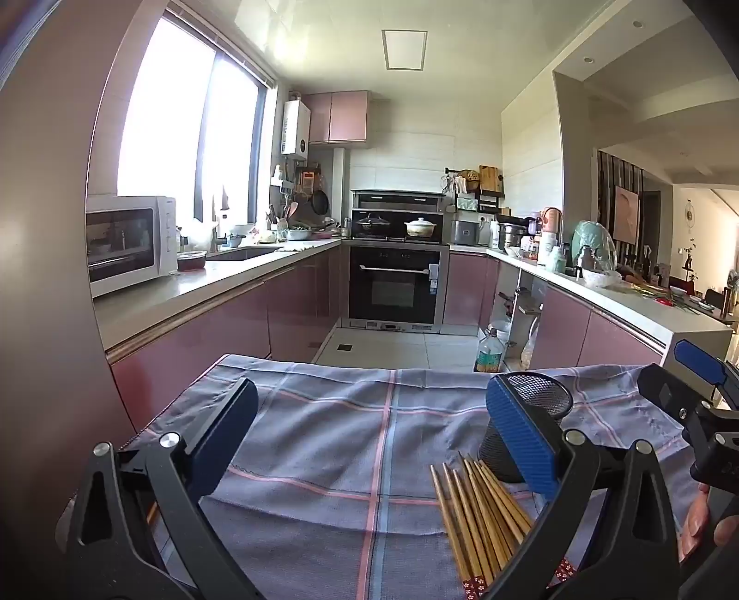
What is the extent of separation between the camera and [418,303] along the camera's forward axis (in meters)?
2.462

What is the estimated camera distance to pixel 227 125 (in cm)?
156.0

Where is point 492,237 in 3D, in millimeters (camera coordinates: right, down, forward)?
(1076, -546, 2340)

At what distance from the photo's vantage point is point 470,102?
2.244 metres

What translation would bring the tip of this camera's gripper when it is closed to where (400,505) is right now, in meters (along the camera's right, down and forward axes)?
(0.028, 0.165, 0.090)

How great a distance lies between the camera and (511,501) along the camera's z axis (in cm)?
20.6

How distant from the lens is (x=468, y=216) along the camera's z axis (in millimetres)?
2685

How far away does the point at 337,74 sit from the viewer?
1.897m

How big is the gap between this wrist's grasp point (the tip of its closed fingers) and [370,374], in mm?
335

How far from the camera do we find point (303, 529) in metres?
0.184

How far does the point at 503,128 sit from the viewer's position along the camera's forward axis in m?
2.376

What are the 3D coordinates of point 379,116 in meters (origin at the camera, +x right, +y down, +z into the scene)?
(0.083, -1.891, 2.520)

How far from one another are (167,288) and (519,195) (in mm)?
2601

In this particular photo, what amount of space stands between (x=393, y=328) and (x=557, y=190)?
1.781m

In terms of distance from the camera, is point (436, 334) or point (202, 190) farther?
point (436, 334)

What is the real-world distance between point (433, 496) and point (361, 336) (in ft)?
7.198

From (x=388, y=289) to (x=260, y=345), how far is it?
5.118ft

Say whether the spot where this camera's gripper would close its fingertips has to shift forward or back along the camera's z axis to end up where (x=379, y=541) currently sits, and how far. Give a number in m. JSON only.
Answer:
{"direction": "forward", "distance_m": 0.048}

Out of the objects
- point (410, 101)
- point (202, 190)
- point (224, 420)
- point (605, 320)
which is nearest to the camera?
point (224, 420)

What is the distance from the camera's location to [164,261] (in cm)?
69.5

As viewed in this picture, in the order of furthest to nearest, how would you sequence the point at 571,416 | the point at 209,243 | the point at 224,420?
the point at 209,243 → the point at 571,416 → the point at 224,420

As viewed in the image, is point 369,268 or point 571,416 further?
point 369,268

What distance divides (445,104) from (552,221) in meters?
1.814

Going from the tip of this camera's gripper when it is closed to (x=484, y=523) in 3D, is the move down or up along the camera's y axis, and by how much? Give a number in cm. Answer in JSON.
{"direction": "down", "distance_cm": 17.5}

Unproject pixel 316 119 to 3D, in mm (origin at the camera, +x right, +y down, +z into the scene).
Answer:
(-548, -1764, 2361)

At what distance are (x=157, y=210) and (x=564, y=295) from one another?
5.113ft

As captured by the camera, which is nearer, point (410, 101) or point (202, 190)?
point (202, 190)
